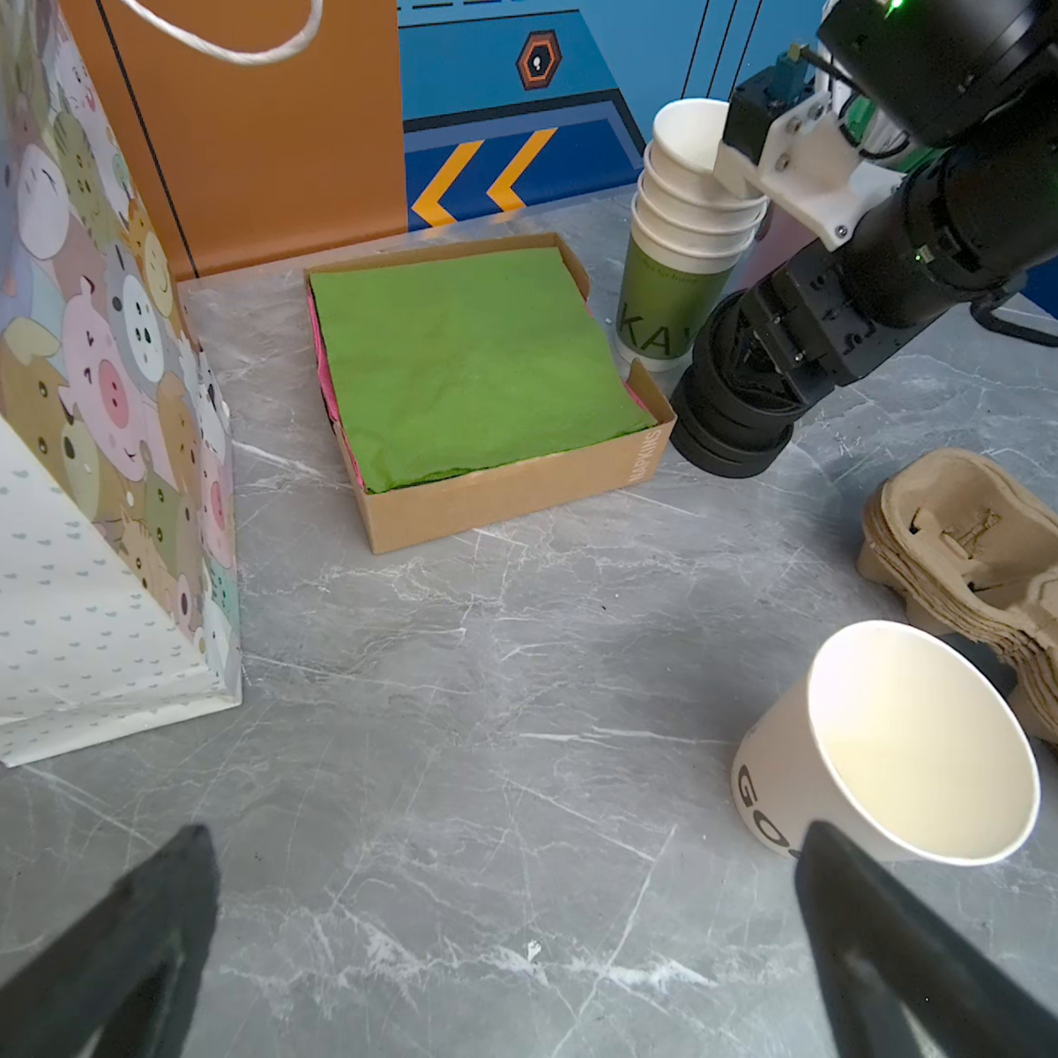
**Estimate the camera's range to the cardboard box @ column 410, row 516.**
I'd estimate 35.4 cm.

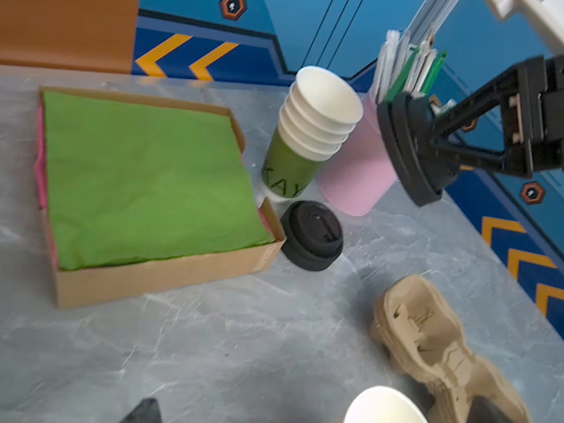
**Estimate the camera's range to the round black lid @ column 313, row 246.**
I'd estimate 43.3 cm.

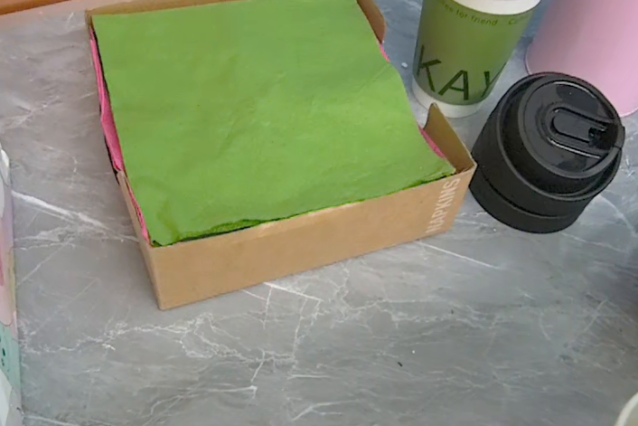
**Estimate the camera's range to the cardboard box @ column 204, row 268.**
I'd estimate 34.9 cm.

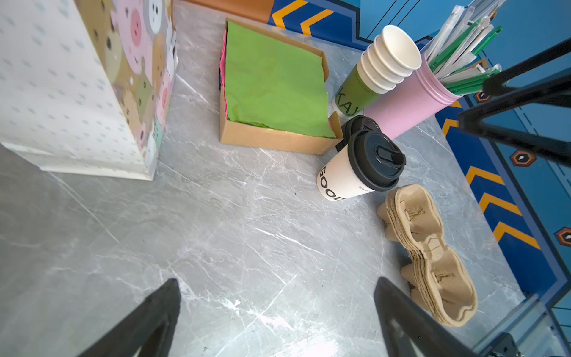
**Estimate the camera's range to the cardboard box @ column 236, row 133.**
I'd estimate 30.0 cm.

